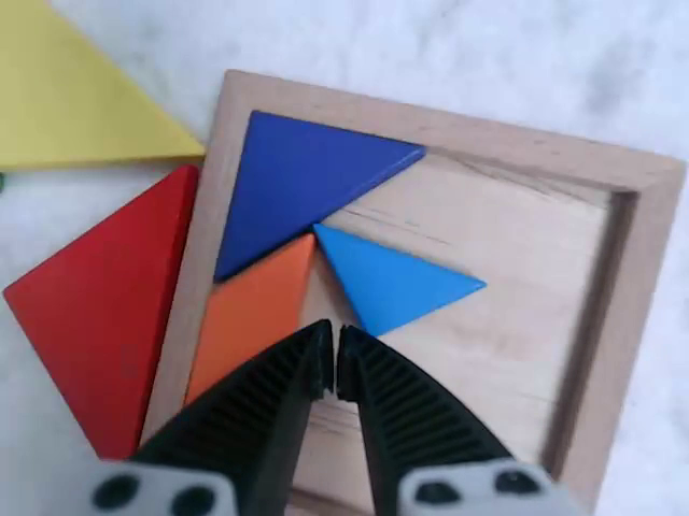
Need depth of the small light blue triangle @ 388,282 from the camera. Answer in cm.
13.3 centimetres.
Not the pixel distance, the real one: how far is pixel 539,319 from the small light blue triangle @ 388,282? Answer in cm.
4.3 centimetres.
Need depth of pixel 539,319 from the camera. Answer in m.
0.133 metres.
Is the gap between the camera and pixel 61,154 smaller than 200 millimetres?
Yes.
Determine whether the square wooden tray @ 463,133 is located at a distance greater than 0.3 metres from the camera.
No.
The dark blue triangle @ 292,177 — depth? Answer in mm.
134 millimetres.
